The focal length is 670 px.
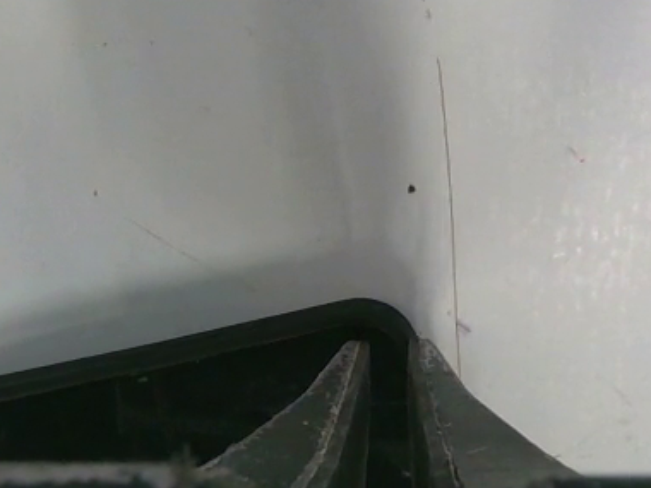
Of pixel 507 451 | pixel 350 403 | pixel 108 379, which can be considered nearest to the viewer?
pixel 507 451

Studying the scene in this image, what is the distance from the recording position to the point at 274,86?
0.452 feet

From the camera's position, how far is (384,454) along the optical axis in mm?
152

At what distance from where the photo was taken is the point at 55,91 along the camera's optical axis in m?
0.143

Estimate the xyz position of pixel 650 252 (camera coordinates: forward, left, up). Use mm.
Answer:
(139, -70, -2)

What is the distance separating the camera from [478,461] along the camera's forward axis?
78 millimetres

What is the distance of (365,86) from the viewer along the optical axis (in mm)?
136

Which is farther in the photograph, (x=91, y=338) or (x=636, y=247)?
(x=91, y=338)

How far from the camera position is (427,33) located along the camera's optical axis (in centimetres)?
13.1

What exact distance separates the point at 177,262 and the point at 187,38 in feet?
0.156

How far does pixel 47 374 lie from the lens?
15.9 centimetres

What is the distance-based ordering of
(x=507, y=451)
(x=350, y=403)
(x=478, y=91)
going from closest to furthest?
(x=507, y=451), (x=350, y=403), (x=478, y=91)

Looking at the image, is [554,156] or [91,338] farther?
[91,338]

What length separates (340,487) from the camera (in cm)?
8.8

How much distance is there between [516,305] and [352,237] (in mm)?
40

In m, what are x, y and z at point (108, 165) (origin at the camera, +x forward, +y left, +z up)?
(0.147, 0.045, 0.016)

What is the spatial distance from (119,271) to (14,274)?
24 millimetres

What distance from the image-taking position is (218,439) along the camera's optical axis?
0.157 metres

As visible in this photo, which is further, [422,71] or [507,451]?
[422,71]

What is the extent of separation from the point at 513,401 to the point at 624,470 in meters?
0.035

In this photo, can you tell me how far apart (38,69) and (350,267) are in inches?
2.96

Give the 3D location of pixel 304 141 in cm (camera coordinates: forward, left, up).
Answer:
(14.0, 0.4, 2.1)

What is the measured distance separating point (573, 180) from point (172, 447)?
0.358 ft
